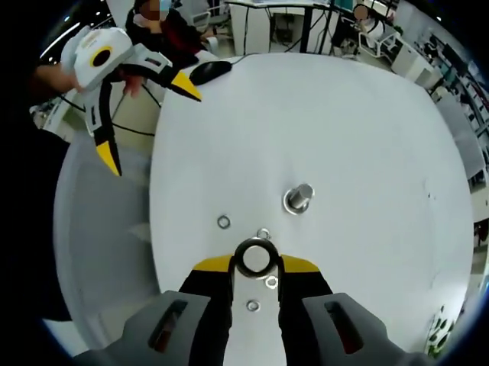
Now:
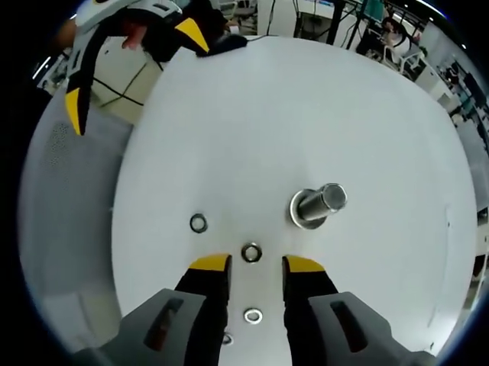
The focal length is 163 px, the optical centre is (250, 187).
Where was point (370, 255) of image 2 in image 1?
[350, 228]
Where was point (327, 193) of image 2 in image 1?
[302, 189]
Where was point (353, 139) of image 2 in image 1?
[326, 143]
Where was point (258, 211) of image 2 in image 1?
[263, 207]
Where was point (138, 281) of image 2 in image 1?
[180, 276]
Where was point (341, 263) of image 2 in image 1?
[328, 235]
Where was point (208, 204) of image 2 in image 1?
[227, 208]
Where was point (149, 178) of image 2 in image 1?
[177, 196]
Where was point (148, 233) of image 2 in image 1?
[185, 237]
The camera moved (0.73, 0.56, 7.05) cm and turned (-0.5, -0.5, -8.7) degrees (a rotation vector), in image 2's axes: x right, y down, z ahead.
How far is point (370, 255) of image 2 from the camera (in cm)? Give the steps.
Match in image 1: (350, 228)
Lens distortion: too large to triangulate
Depth ≈ 13.2 cm
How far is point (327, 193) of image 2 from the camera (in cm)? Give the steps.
Match in image 1: (302, 189)
Lens distortion: too large to triangulate
Depth ≈ 8.8 cm
